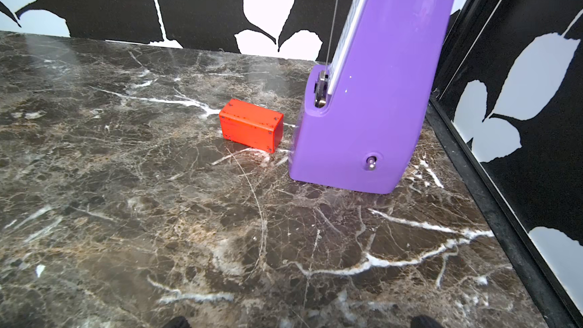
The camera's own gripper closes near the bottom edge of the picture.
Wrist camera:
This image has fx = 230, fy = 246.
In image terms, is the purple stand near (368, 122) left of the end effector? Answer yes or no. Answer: No
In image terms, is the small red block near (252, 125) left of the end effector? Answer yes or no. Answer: Yes
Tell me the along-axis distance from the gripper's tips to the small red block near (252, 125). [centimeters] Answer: Roughly 16.2 cm.
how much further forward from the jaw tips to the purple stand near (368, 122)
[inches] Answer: Roughly 4.5 in.
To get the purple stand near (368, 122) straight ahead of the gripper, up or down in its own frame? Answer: Up.
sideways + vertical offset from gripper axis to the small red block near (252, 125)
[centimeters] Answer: Left: 4.8 cm; up: 4.7 cm.
